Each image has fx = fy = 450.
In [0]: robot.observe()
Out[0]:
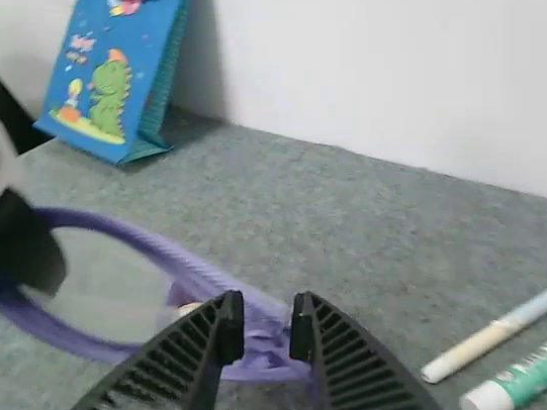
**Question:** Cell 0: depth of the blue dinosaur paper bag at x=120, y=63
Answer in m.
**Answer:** That's 0.574m.

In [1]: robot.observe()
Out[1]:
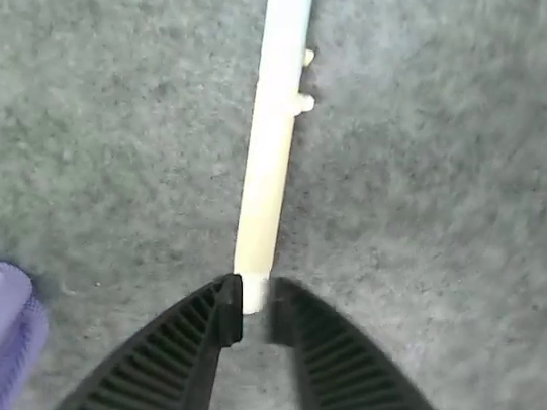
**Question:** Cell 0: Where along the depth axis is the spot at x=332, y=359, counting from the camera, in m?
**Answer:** Somewhere near 0.098m.

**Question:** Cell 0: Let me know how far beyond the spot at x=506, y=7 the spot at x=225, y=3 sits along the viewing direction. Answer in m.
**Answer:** Depth difference is 0.176m.

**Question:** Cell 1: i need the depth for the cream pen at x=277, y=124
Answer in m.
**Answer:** Estimated at 0.141m.

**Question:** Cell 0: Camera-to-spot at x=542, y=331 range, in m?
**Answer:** Somewhere near 0.315m.

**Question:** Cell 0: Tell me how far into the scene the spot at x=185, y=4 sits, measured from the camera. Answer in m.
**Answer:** Maybe 0.544m.

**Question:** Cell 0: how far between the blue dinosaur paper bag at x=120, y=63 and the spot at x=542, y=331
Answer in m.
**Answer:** Around 0.528m.

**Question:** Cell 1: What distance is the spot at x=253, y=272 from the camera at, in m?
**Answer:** I'd estimate 0.148m.

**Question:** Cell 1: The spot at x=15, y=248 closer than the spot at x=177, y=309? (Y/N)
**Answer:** N

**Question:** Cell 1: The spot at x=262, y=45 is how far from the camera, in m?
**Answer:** Depth: 0.147m.

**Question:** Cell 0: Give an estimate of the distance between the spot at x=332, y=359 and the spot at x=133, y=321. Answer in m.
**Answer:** approx 0.300m

